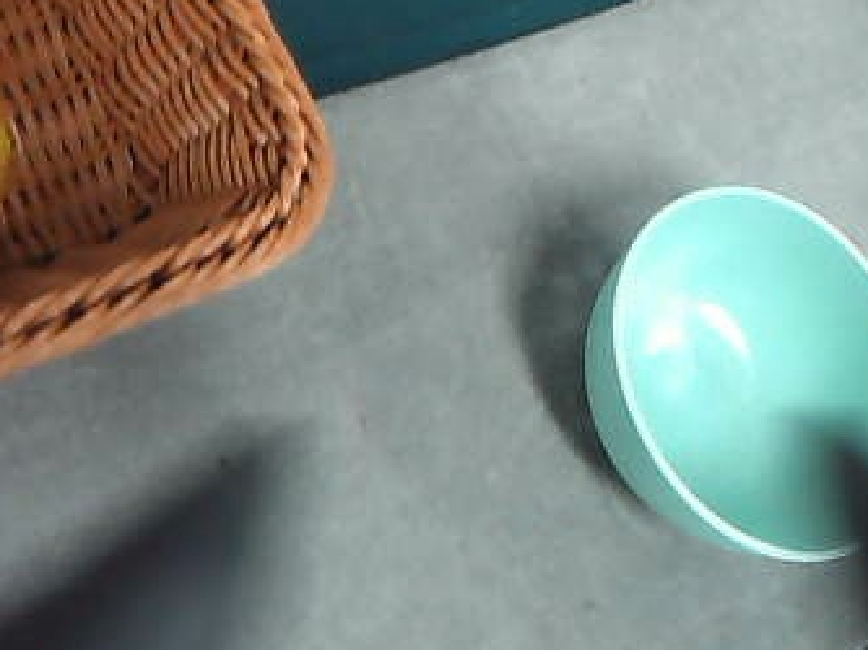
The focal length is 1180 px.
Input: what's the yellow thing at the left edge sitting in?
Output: It's in the woven basket.
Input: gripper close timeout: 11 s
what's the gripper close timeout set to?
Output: 11 s
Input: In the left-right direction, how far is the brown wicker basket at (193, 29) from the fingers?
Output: Left 10.1 centimeters.
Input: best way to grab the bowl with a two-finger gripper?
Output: Pinch the rim with one finger inside and one outside, then lift gently.
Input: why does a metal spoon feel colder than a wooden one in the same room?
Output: Metal conducts heat away from your hand faster than wood does.
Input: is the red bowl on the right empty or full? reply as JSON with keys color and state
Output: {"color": "mint green, not red", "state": "looks empty, though part of it is out of frame"}
